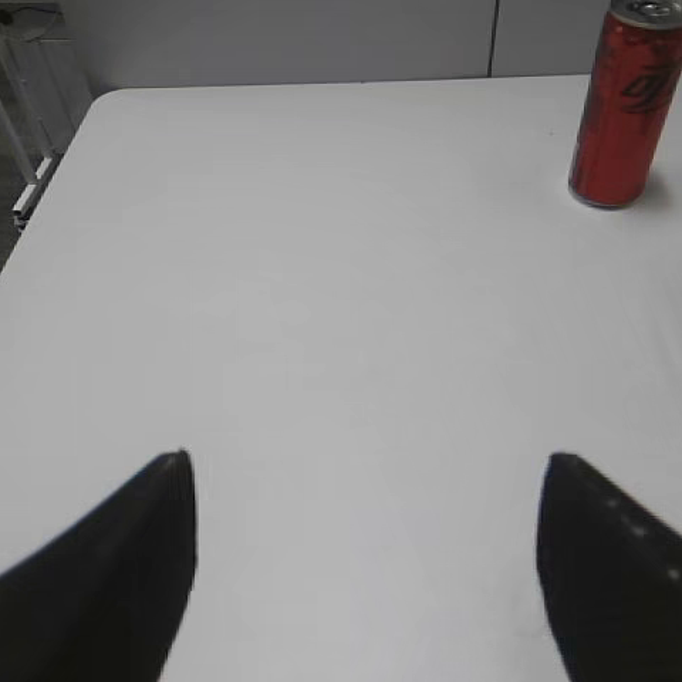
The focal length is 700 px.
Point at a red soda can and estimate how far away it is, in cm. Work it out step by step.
Location: (644, 41)
Opposite edges: (589, 89), (668, 110)
Span in the image = sqrt((668 - 589)^2 + (110 - 89)^2) = 82 px
Real span ≈ 5.7 cm
Distance = focal length * real span / span in the image = 700 * 5.7 / 82 = 48.7 cm
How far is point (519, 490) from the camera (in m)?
0.39
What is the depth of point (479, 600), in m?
0.36
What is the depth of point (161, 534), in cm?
10.1
